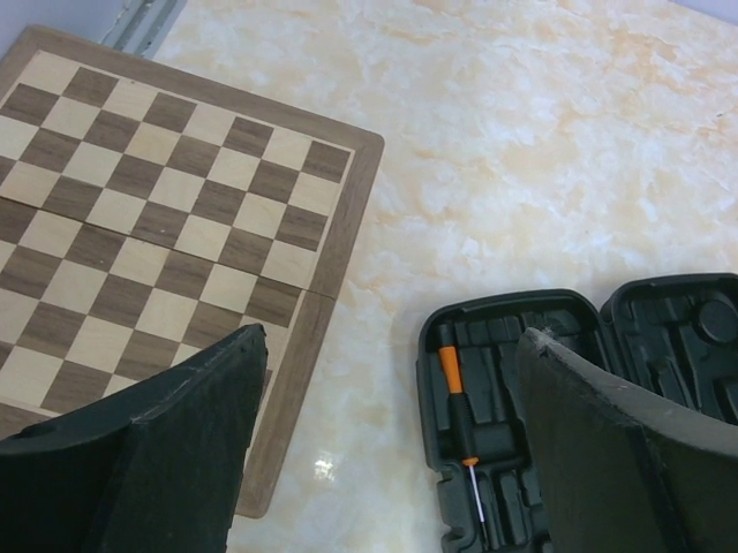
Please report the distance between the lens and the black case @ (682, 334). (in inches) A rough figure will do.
About 15 in.
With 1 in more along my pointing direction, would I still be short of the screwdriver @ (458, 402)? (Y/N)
Y.
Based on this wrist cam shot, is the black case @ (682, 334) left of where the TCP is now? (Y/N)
N.
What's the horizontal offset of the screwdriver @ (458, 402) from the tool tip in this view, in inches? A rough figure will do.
2 in to the right.
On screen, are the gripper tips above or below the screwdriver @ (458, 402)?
Above.
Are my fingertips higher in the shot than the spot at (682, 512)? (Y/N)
Y.
